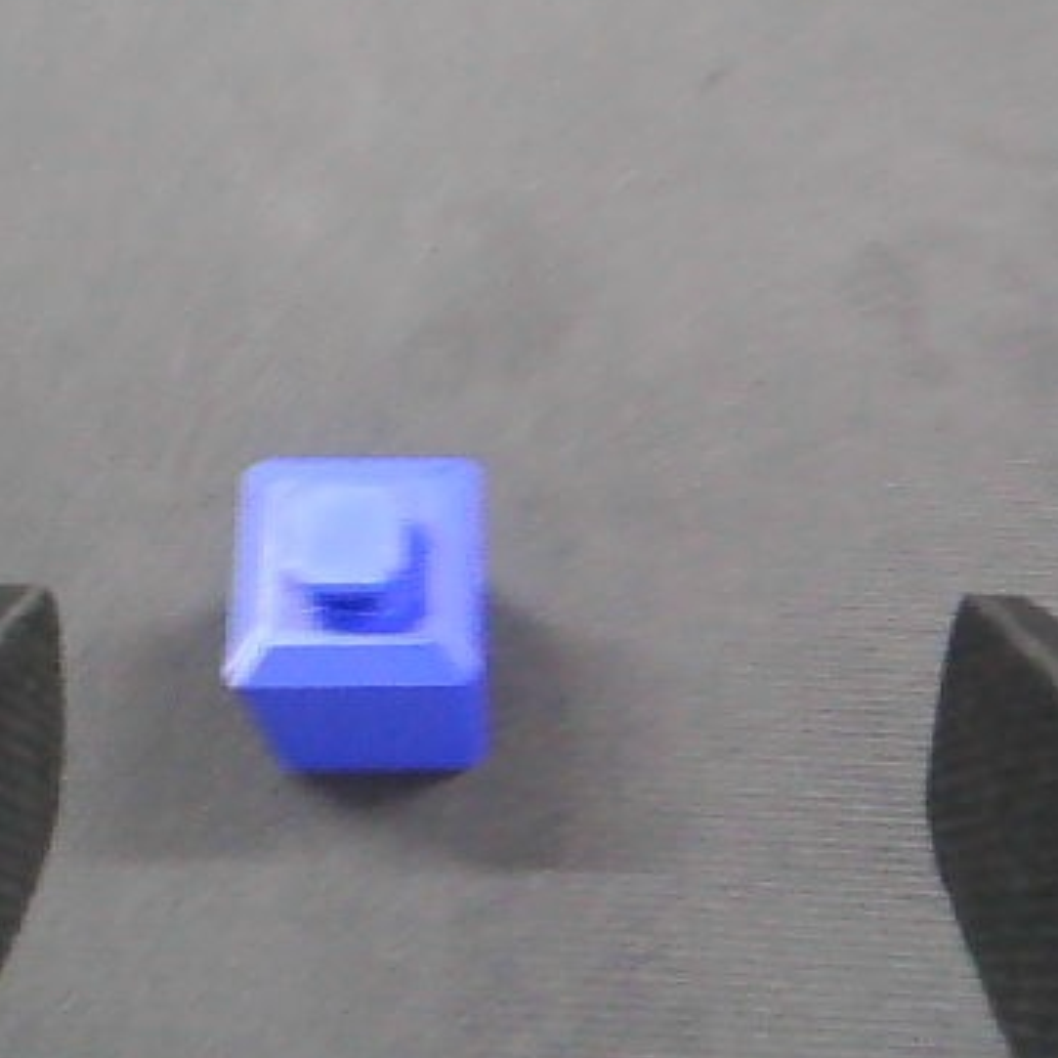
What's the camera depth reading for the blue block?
0.262 meters.

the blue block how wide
0.048 meters.

